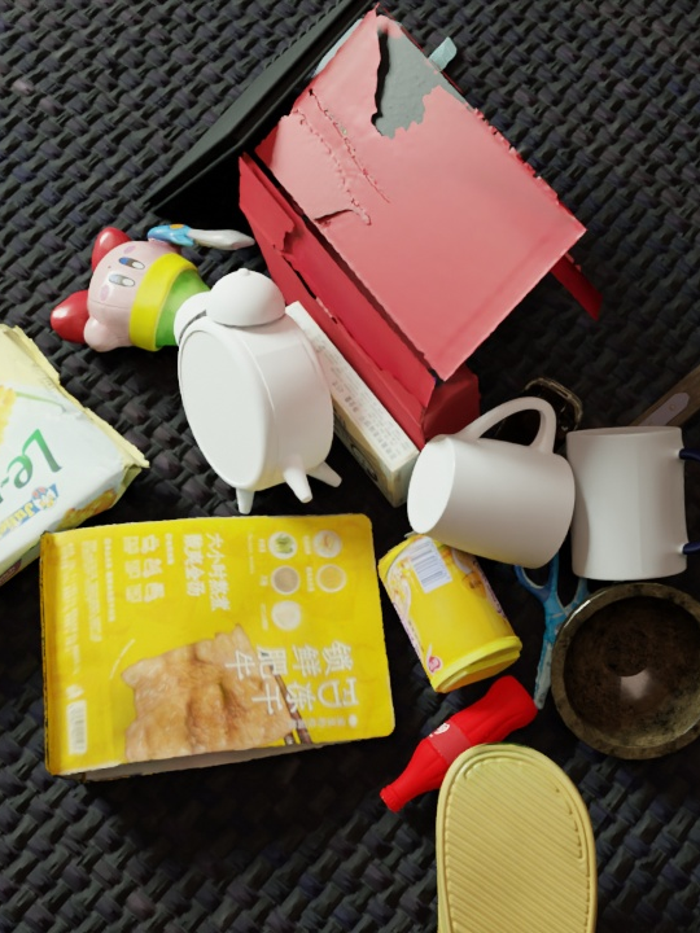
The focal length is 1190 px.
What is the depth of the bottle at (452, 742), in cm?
80.9
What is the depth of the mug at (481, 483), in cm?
79.9
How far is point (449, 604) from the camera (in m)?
0.793
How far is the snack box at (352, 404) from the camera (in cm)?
86.9
